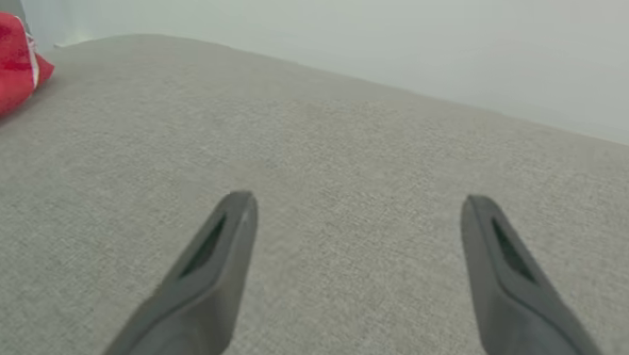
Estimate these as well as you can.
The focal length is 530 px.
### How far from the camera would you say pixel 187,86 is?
418 mm

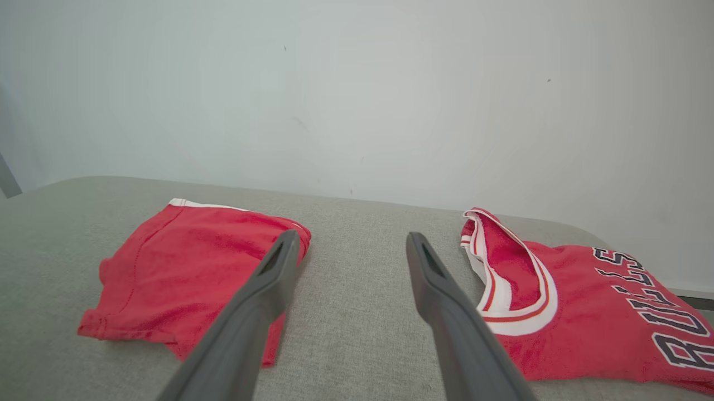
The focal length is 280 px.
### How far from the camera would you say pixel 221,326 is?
65 mm

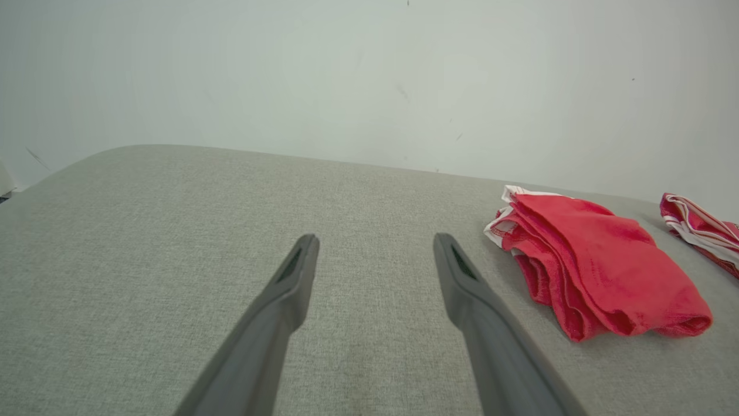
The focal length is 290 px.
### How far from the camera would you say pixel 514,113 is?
667 mm

